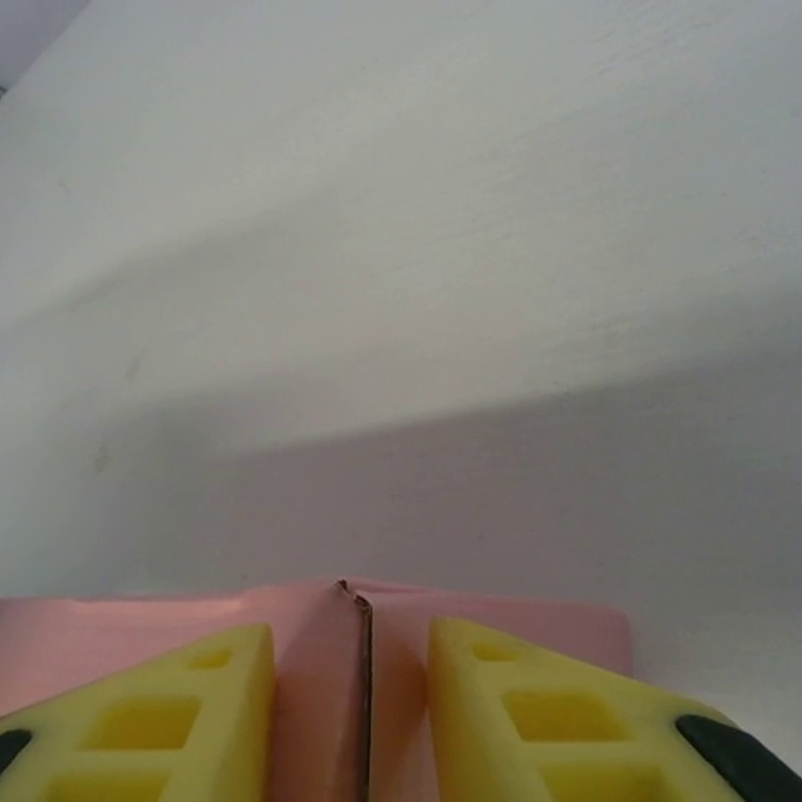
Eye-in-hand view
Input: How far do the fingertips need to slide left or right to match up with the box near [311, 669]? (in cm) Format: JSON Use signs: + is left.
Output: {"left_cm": 0.5}
